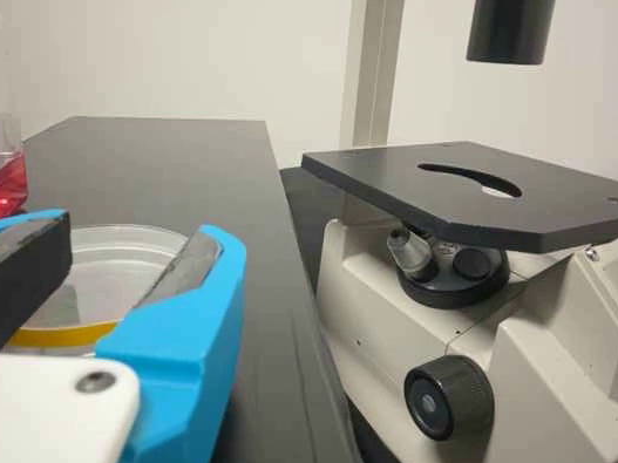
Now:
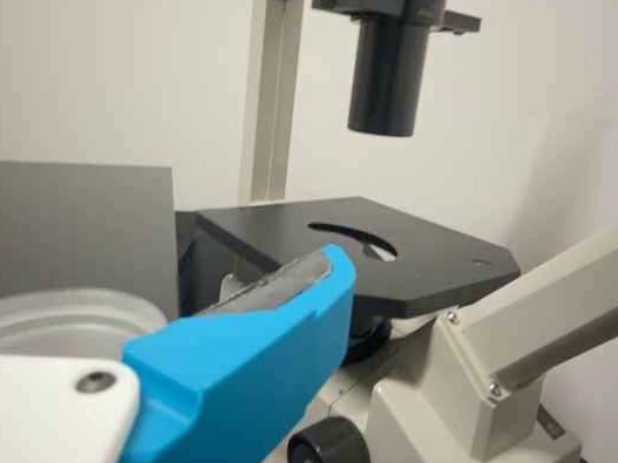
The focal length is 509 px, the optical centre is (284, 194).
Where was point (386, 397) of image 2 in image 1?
[513, 336]
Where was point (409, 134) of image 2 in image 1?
[538, 62]
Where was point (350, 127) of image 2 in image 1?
[469, 58]
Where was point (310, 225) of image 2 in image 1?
[420, 166]
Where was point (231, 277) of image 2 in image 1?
[336, 221]
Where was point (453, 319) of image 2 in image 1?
[592, 255]
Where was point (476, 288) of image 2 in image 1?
[616, 225]
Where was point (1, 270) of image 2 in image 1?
[130, 205]
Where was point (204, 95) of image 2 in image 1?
[291, 51]
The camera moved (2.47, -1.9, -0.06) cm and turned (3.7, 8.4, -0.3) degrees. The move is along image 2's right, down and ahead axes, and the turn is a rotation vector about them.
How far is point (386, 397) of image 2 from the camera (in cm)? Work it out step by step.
Same point in image 1: (513, 336)
Lens distortion: small
Without the rotation = (513, 336) rotated by (-3.7, -8.4, 0.3) degrees = (431, 365)
Disparity in x = 431 - 386 = 45 px
Pixels from centre = 431 - 284 = 147 px
Depth = (focal length * move right - pixels from centre * move ahead) / disparity = (509 * 2.47 - 147 * (-0.06)) / 45 = (1257.23 - (-8.82)) / 45 = 1266.05 / 45 = 28.1 cm
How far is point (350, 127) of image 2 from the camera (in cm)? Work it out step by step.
Same point in image 1: (469, 58)
Lens distortion: small
Without the rotation = (469, 58) rotated by (-3.7, -8.4, 0.3) degrees = (387, 98)
Disparity in x = 387 - 350 = 37 px
Pixels from centre = 387 - 284 = 103 px
Depth = (focal length * move right - pixels from centre * move ahead) / disparity = (509 * 2.47 - 103 * (-0.06)) / 37 = (1257.23 - (-6.18)) / 37 = 1263.41 / 37 = 34.1 cm
